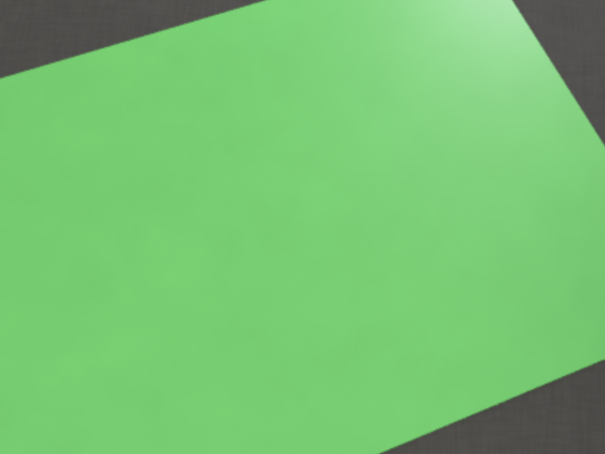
pixel [16, 38]/pixel [193, 388] closer to camera: Pixel [193, 388].
pixel [58, 106]/pixel [596, 291] closer to camera: Pixel [596, 291].
depth reading for pixel [254, 294]: 0.537 m.
sensor-to-pixel [109, 179] distance: 0.583 m.
